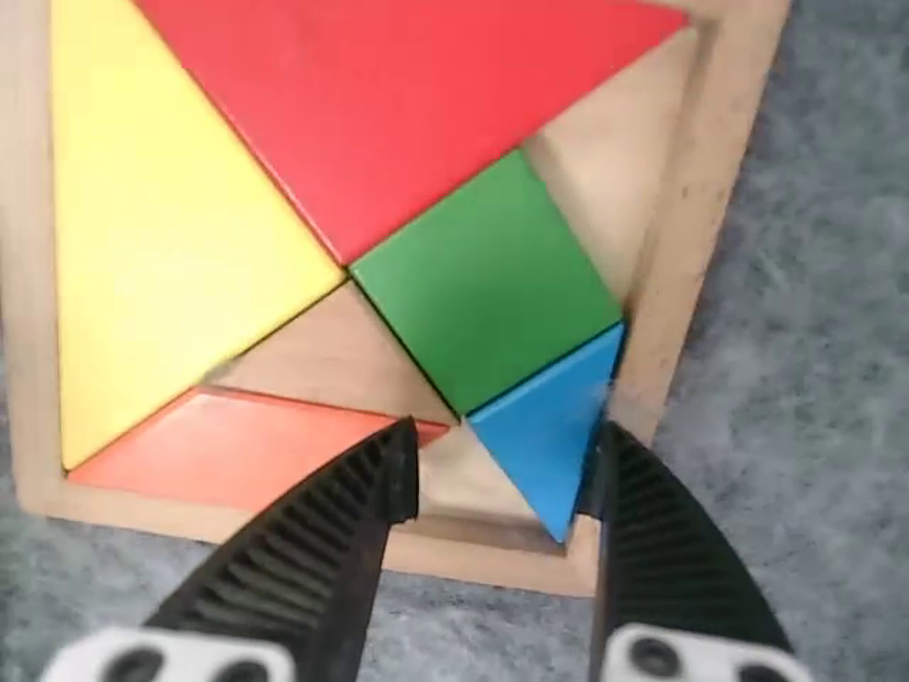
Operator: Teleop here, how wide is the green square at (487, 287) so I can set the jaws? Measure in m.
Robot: 0.04 metres, roughly.
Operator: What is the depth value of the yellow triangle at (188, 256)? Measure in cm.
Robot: That's 13 centimetres.
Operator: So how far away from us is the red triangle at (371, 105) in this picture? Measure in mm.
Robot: 112 millimetres or so.
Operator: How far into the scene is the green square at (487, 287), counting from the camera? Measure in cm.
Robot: 12 centimetres.
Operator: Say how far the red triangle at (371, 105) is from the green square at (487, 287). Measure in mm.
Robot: About 38 millimetres.
